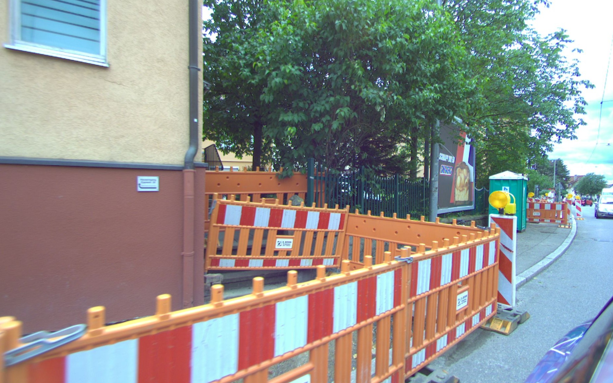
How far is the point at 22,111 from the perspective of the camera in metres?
2.95

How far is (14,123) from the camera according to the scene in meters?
2.92

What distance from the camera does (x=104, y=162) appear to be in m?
3.19

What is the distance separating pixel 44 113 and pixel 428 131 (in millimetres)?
7927

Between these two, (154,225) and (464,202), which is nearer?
(154,225)

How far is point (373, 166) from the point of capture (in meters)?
7.64

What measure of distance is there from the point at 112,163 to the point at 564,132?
13.7m

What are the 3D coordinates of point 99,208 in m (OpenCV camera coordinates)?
(-2.07, 0.16, 3.20)

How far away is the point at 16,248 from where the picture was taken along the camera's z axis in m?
2.89

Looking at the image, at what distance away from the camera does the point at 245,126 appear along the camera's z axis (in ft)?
26.8

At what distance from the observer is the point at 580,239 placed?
10461 millimetres

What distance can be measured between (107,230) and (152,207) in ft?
1.53

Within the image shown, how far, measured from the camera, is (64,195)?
306 centimetres

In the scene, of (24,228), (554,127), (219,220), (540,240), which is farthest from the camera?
(554,127)

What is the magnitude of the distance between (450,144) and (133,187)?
354 inches

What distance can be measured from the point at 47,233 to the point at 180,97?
1.85 m

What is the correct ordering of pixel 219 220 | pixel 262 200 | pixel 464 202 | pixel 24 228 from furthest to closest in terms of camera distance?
pixel 464 202 → pixel 262 200 → pixel 219 220 → pixel 24 228

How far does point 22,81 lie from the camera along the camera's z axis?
2.95 metres

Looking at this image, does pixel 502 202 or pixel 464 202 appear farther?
pixel 502 202

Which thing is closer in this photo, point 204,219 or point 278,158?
point 204,219

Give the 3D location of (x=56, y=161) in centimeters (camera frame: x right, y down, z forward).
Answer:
(-234, -27, 299)

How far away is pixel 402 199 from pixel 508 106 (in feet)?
23.5

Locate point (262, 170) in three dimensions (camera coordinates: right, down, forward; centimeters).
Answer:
(-69, -31, 504)
